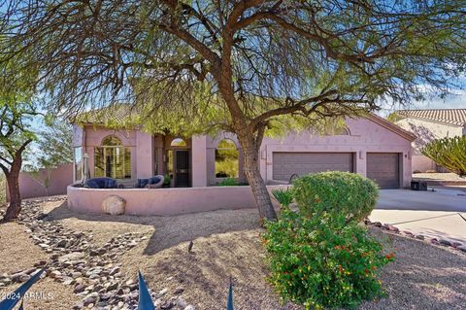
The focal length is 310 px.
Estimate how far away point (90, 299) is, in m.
4.680
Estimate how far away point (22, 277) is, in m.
5.719
